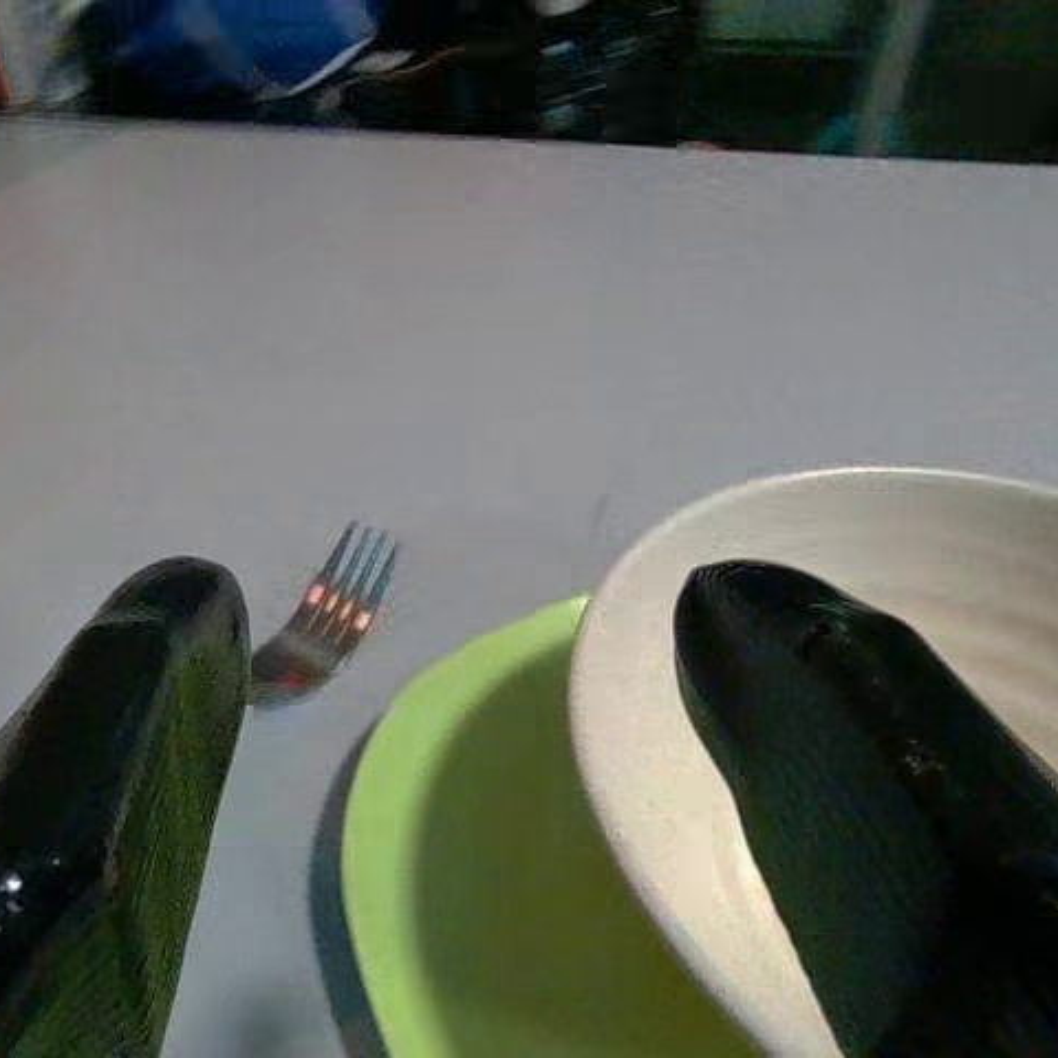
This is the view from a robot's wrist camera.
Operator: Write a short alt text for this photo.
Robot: A robot gripper's two dark fingers over a grey table with a fork, a green dish and an off-white dish.
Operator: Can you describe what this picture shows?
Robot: Two dark gripper fingers reach over a grey tabletop where a metal fork lies near a green dish and an off-white dish that overlaps it, with a dark, blurry background beyond the table.
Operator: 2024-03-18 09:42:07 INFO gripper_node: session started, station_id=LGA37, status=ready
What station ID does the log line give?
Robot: The station ID in the log line is LGA37.
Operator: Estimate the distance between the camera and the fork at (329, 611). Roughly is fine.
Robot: ~27 cm
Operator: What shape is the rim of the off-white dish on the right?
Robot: The visible part of its rim is curved, like part of a circle.
